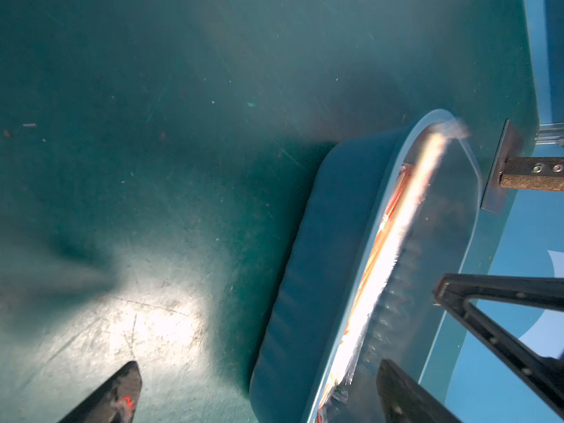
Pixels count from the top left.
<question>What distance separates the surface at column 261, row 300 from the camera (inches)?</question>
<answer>The distance between the lens and the surface at column 261, row 300 is 6.7in.</answer>
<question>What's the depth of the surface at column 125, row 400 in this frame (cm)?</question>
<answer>The depth of the surface at column 125, row 400 is 7.3cm.</answer>
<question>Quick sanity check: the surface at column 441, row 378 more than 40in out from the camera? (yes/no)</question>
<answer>no</answer>
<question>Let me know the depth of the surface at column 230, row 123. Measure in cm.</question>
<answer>From the viewpoint of this photo, the surface at column 230, row 123 is 13.0cm away.</answer>
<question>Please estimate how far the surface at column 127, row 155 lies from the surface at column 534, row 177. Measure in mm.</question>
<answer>Measured in 3D, the distance from the surface at column 127, row 155 to the surface at column 534, row 177 is 580mm.</answer>
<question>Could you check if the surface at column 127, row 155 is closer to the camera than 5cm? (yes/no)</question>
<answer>no</answer>
